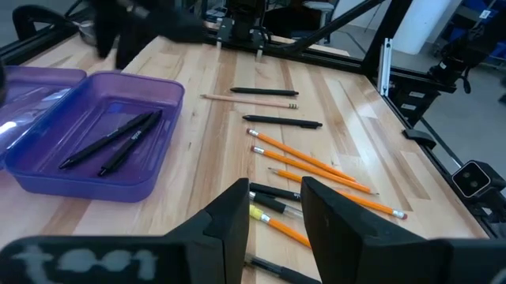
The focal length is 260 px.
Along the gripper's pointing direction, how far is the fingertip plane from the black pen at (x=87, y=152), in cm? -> Close to 17.8 cm.
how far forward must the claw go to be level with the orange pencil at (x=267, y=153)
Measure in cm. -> The orange pencil at (x=267, y=153): 24.8 cm.
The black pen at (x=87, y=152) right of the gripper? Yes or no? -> No.
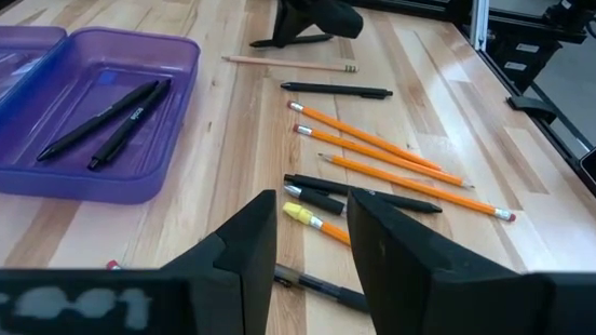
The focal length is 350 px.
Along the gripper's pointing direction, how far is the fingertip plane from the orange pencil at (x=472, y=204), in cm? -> Close to 19.1 cm.
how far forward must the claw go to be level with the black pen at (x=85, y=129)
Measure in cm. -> The black pen at (x=85, y=129): 19.8 cm.
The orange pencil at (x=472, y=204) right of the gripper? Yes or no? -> Yes.
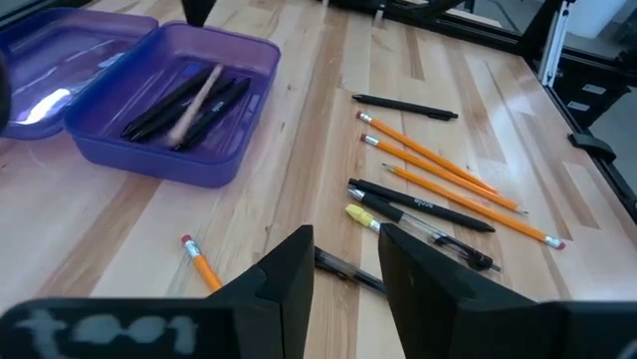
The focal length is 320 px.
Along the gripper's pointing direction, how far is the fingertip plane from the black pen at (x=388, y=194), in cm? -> Close to 18.3 cm.
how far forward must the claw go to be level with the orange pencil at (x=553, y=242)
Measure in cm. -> The orange pencil at (x=553, y=242): 17.5 cm.
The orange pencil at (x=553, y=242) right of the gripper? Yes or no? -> Yes.
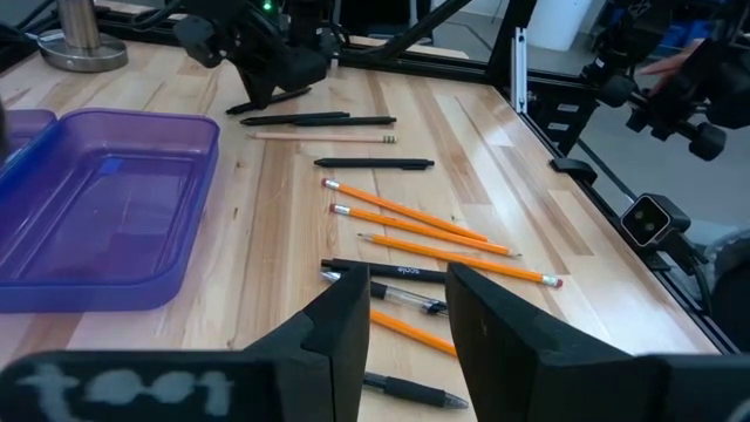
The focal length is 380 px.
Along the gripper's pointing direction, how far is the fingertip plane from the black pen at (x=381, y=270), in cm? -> Close to 18.3 cm.
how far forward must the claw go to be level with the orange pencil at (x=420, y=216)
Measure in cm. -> The orange pencil at (x=420, y=216): 26.2 cm.
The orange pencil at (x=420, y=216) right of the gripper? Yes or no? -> Yes.
